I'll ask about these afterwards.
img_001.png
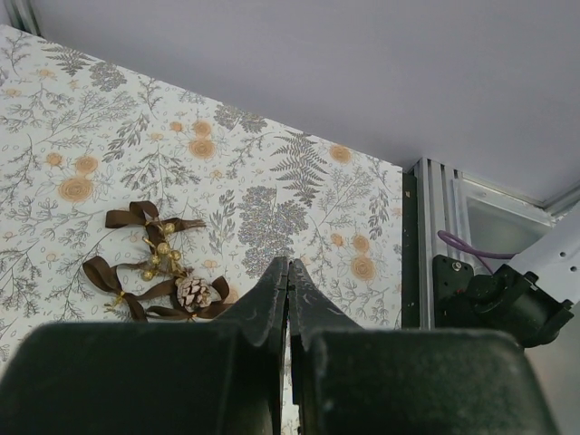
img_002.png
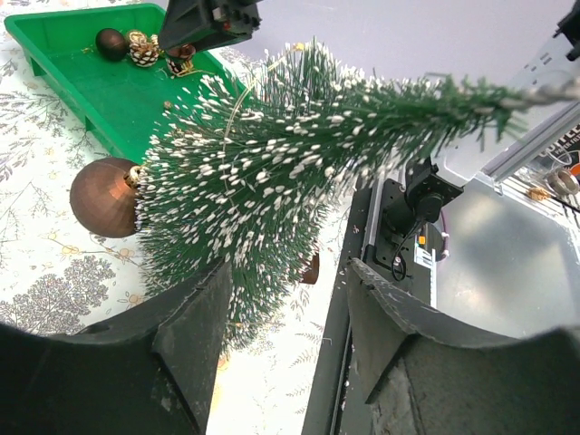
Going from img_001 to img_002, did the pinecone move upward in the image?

yes

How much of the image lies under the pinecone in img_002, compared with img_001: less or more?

more

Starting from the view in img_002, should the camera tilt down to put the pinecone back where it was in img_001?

no

